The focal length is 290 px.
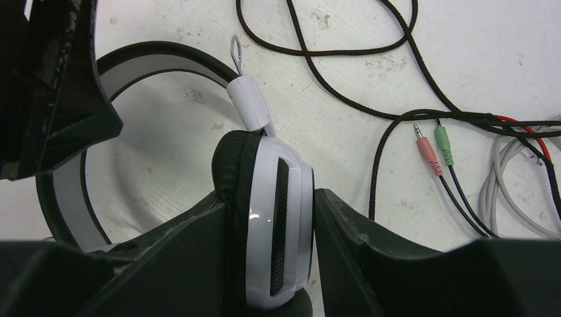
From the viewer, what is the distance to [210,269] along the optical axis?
98mm

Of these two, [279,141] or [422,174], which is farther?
[422,174]

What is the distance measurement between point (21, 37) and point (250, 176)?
0.104 metres

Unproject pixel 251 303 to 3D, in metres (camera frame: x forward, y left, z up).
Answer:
(0.126, 0.012, -0.064)

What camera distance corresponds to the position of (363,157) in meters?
0.247

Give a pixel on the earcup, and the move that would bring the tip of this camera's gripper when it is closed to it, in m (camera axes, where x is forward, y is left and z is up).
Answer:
(281, 211), offset (-0.022, -0.004, -0.006)

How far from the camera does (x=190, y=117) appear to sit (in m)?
0.246

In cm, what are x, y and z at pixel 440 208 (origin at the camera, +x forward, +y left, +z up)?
(24.5, -13.9, -4.3)

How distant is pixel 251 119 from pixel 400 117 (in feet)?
0.507

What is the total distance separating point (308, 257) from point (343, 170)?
0.122 metres

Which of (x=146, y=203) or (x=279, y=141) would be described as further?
(x=146, y=203)

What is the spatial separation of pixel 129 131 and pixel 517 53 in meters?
0.356

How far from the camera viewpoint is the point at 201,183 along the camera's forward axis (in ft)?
0.788

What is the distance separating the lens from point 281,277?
12.8 cm

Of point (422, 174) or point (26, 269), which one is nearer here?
point (26, 269)

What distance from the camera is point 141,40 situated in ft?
0.829

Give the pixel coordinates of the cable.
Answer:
(331, 52)

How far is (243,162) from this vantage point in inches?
5.15

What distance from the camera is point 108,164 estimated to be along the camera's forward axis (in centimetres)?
24.0
